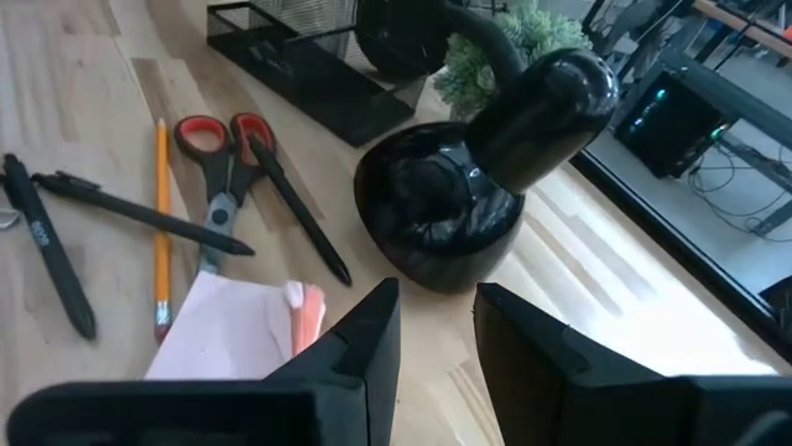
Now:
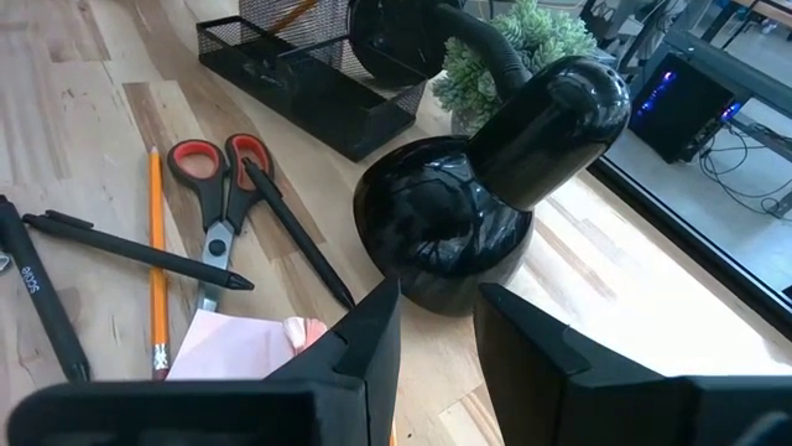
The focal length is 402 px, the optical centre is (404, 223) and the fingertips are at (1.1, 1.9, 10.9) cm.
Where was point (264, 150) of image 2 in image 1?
[268, 130]
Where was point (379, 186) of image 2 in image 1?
[377, 166]
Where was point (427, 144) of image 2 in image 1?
[426, 129]
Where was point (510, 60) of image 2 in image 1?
[509, 54]
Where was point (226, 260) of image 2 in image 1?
[228, 229]
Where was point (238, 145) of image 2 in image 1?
[243, 123]
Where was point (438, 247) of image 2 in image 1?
[432, 227]
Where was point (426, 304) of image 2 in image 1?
[417, 279]
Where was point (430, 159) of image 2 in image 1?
[428, 142]
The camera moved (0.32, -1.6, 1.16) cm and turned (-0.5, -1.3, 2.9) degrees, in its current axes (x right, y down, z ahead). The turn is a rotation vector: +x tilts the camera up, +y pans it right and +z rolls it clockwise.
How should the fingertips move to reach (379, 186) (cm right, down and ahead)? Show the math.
Same point in image 1: (377, 166)
Lens distortion: small
Without the rotation = (377, 166) rotated by (0.5, 1.3, -2.9) degrees = (383, 164)
Disparity in y = 164 - 186 = -22 px
Pixels from centre = 164 - 223 = -59 px
Depth = (focal length * move down - pixels from centre * move ahead) / disparity = (402 * (-1.6) - (-59) * 1.16) / (-22) = (-643.2 - (-68.44)) / (-22) = -574.76 / (-22) = 26.1 cm
Right of the camera = (x - centre x) * depth / focal length = (379 - 404) * 26.1 / 402 = -1.6 cm
Down from the camera = (y - centre y) * depth / focal length = (186 - 223) * 26.1 / 402 = -2.4 cm
Offset = (right, down, depth) - fingertips = (-1.6, -2.4, 26.1) - (1.1, 1.9, 10.9) = (-2.7, -4.3, 15.2) cm
Between the fingers? no
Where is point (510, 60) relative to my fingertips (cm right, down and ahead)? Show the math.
Same point in image 1: (509, 54)
Lens distortion: small
Without the rotation = (509, 54) rotated by (0.5, 1.3, -2.9) degrees = (510, 43)
Disparity in y = 43 - 60 = -17 px
Pixels from centre = 43 - 223 = -180 px
Depth = (focal length * move down - pixels from centre * move ahead) / disparity = (402 * (-1.6) - (-180) * 1.16) / (-17) = (-643.2 - (-208.8)) / (-17) = -434.4 / (-17) = 25.6 cm
Right of the camera = (x - centre x) * depth / focal length = (510 - 404) * 25.6 / 402 = 6.8 cm
Down from the camera = (y - centre y) * depth / focal length = (60 - 223) * 25.6 / 402 = -10.4 cm
Offset = (right, down, depth) - fingertips = (6.8, -10.4, 25.6) - (1.1, 1.9, 10.9) = (5.7, -12.3, 14.7) cm
Between the fingers? no
